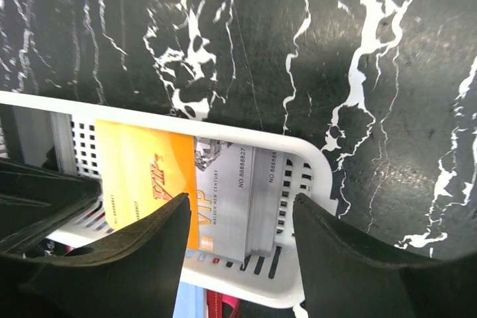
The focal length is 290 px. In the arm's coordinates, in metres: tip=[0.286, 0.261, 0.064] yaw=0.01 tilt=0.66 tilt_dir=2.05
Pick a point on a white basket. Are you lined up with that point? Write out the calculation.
White basket: at (264, 281)
Spot straight below the gripper: (256, 179)
Gap right in the image ≈ 0.009 m
Gap up in the image ≈ -0.063 m
Image right, in the arm's axes = (cos(yaw), sin(yaw)) = (cos(0.01), sin(0.01)) = (1.000, 0.010)
Image up, in the arm's axes = (-sin(yaw), cos(yaw)) = (-0.010, 1.000)
Move = gap right × image right + gap up × image up = 0.009 × (1.000, 0.010) + (-0.063) × (-0.010, 1.000) = (0.010, -0.063) m
Target = tip + move = (0.286, 0.261) + (0.010, -0.063) = (0.296, 0.198) m
Distance to move = √(0.010² + (-0.063)²) = 0.064 m
Lined up (within 0.02 m)? 0.064 ≥ 0.02, so no
